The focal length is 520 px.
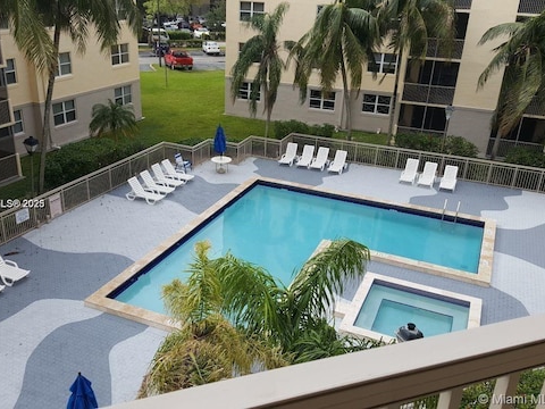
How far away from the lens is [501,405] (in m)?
1.56

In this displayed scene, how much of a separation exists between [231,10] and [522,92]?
17.2 meters

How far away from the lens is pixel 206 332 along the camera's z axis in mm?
7249

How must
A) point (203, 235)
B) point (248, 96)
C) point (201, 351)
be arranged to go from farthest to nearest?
point (248, 96)
point (203, 235)
point (201, 351)

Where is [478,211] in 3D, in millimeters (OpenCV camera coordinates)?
(7621, 272, 19544)

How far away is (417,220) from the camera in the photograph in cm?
1945

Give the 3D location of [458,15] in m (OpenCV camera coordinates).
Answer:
(9.40, -9.58, 26.75)

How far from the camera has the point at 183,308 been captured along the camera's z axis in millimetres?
7399

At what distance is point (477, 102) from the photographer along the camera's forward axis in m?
27.1

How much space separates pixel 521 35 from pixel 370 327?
571 inches

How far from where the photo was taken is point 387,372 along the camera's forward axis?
4.17 ft

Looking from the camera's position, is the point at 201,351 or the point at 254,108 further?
the point at 254,108

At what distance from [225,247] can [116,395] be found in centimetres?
779

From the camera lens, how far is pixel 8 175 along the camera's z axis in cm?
2160

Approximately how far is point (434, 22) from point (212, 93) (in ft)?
64.0

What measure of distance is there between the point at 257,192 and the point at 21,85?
12.2m

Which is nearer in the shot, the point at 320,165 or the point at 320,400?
the point at 320,400

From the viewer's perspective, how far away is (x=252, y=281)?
26.0ft

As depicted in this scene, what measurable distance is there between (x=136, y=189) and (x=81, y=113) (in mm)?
10196

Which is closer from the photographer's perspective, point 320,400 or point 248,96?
point 320,400

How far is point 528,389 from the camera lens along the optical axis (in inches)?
131

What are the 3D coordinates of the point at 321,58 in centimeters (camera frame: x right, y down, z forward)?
(206, -609, 2192)

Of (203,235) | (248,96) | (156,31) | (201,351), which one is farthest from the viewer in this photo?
(156,31)
